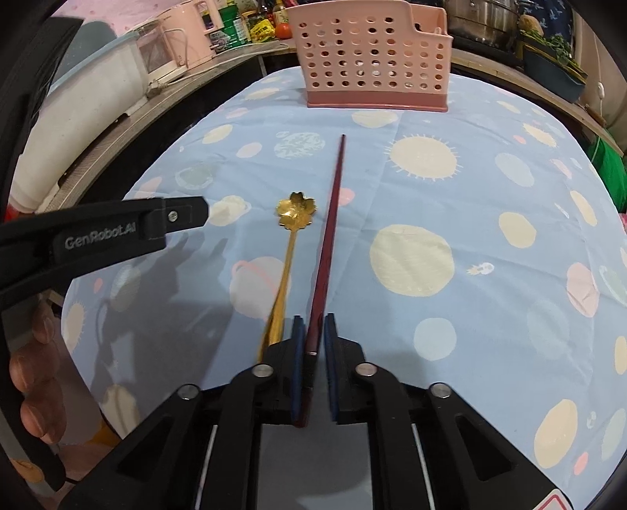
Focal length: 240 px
distance from camera to the dark red chopstick at x=331, y=232? No need to be exact. Spell it out.
Sixteen centimetres.

Which has the larger depth value, the pink perforated utensil holder at x=374, y=63 or the gold flower-shaped spoon at x=294, y=219?
The pink perforated utensil holder.

Judging from the image, how far is the dark red chopstick at x=331, y=232 from the gold flower-shaped spoon at x=294, y=219? No need to be exact. Spell it out.
Three centimetres.

Does the camera see point x=254, y=110 from a shorter distance than point x=348, y=299? Return a boolean.
False

